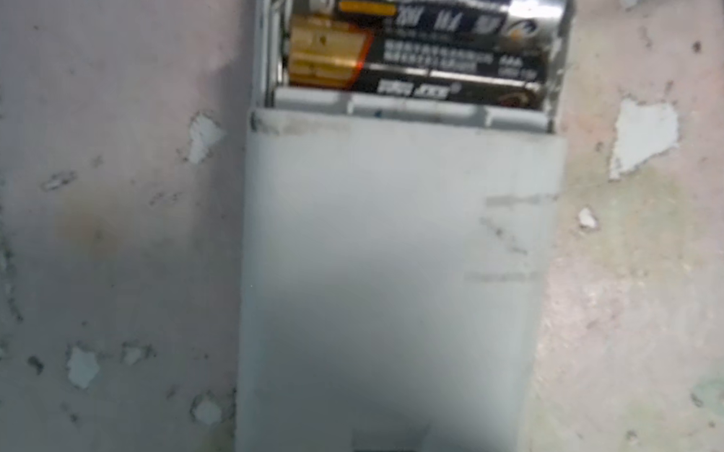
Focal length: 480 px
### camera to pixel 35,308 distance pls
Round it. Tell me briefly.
The image puts pixel 35,308 at a depth of 9 centimeters.

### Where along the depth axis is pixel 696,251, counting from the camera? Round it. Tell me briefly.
The depth at pixel 696,251 is 11 centimeters.

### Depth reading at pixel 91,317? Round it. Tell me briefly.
The z-distance from the camera to pixel 91,317 is 9 centimeters.

